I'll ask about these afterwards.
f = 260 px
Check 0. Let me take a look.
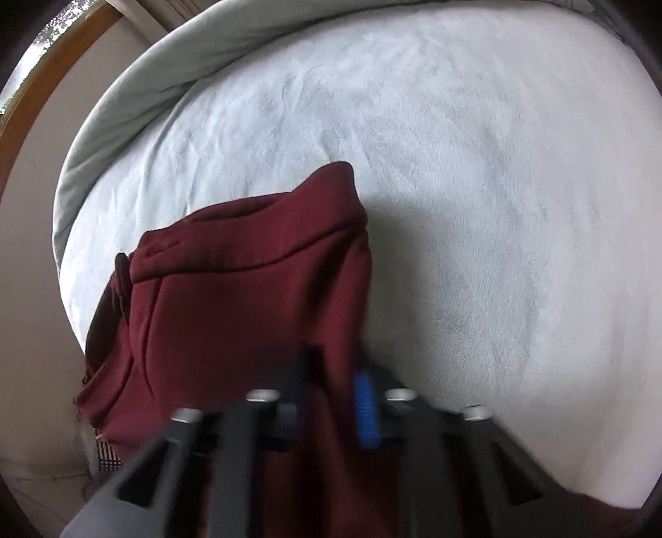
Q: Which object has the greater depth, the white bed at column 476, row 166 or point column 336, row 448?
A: white bed at column 476, row 166
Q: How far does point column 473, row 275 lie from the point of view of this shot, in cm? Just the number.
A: 12.8
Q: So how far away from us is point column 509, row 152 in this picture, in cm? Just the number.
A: 13.2
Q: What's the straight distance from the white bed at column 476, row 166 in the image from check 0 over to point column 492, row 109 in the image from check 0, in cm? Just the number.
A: 7.0
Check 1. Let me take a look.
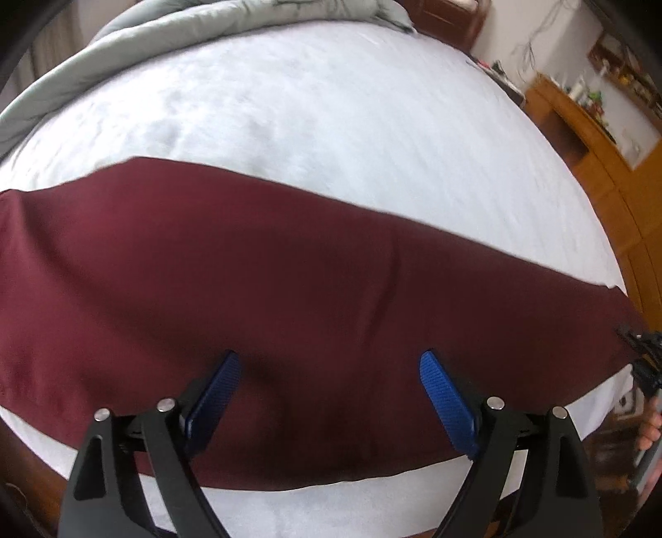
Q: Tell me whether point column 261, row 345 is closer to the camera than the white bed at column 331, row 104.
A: Yes
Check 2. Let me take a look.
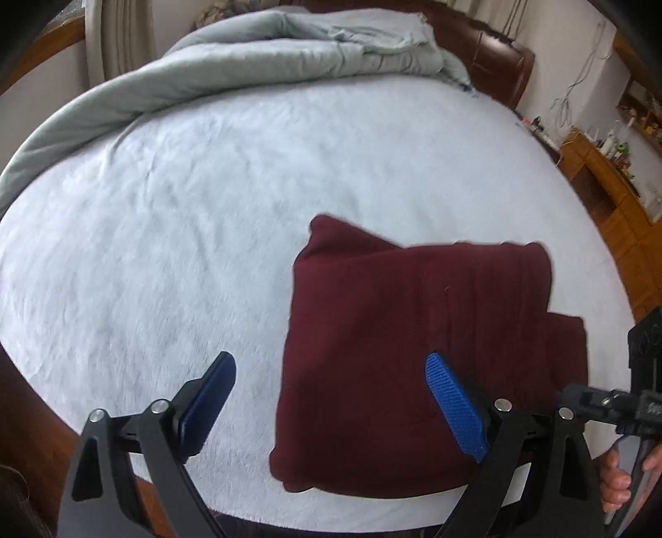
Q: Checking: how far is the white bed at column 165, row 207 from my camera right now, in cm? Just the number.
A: 23.9
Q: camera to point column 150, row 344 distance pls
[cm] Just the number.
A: 16.6
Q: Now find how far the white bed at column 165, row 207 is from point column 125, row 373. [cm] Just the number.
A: 18.7
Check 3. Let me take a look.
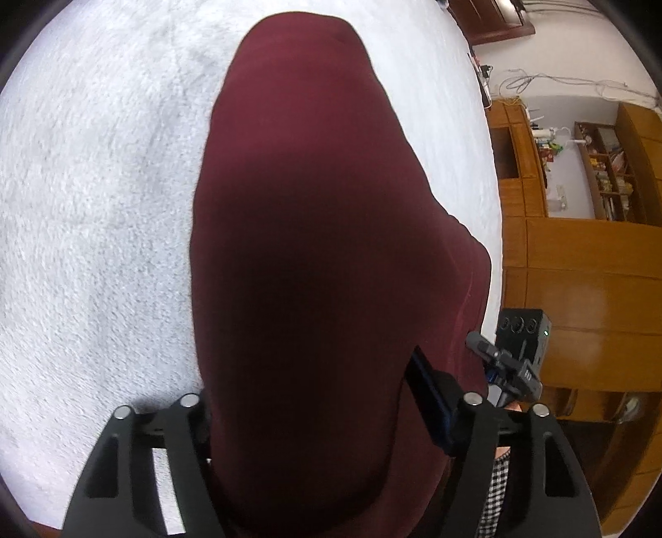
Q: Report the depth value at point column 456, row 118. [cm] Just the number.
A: 37.6
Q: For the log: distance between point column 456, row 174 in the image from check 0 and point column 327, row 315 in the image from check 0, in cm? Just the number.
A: 12.4
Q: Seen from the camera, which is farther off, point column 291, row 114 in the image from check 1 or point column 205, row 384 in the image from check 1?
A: point column 291, row 114 in the image from check 1
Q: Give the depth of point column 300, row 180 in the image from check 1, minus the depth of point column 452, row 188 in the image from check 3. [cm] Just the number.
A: -14.1
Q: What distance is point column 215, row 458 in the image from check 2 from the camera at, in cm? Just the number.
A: 13.8
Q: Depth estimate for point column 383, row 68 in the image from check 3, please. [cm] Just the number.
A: 21.2
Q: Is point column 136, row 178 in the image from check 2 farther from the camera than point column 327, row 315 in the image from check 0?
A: Yes
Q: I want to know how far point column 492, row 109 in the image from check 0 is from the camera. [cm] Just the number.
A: 13.8
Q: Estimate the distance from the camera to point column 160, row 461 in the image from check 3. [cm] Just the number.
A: 8.0
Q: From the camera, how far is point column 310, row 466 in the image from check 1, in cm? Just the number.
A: 11.0
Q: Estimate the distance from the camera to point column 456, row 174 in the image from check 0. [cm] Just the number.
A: 14.1
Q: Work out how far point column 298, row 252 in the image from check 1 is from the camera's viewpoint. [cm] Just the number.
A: 15.5
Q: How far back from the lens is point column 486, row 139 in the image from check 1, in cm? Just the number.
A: 28.0
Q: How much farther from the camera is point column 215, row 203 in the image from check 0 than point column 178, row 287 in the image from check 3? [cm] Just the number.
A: 9.0
